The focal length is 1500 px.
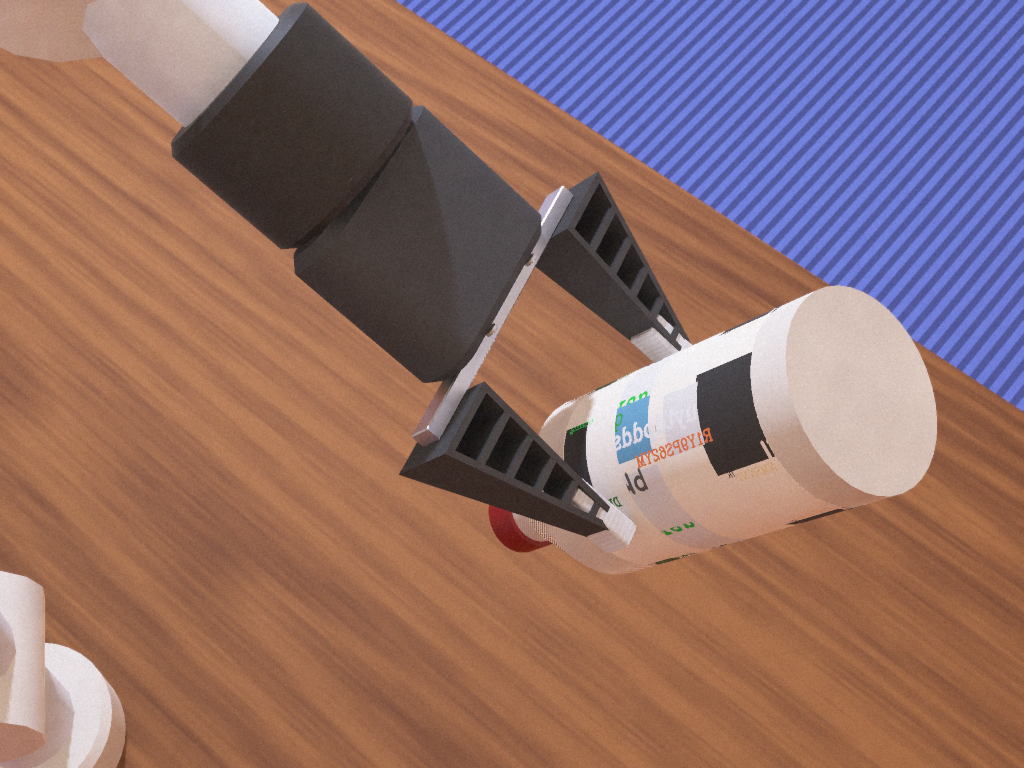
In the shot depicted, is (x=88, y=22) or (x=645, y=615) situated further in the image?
(x=645, y=615)

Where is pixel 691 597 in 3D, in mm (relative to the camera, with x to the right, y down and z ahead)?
(90, 107, 751)

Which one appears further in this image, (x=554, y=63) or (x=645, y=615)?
(x=554, y=63)

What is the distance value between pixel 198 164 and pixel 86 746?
334 mm

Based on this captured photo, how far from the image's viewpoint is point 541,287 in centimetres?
84.1

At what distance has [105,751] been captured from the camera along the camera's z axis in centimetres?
69.0

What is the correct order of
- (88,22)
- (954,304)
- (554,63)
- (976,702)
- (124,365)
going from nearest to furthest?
1. (88,22)
2. (976,702)
3. (124,365)
4. (954,304)
5. (554,63)

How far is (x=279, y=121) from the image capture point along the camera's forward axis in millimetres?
452

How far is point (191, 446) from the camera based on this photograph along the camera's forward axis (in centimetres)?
79.5

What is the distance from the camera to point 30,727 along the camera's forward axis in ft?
1.97

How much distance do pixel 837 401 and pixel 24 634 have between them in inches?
13.85

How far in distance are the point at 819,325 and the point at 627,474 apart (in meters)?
0.09

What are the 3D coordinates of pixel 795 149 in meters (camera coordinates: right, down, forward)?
(0.363, -0.300, 1.917)

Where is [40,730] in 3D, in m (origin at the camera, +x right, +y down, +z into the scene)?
(-0.191, 0.141, 0.608)

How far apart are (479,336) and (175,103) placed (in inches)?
4.74

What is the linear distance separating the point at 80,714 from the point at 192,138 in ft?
1.12

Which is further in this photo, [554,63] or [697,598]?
[554,63]

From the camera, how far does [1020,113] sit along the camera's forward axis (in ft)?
6.37

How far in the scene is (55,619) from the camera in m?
0.75

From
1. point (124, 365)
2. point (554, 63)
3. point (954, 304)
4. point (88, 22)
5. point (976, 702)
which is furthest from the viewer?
point (554, 63)

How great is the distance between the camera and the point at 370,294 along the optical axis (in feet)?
1.55

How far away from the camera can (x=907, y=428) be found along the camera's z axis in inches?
18.82

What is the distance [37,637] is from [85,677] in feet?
0.26
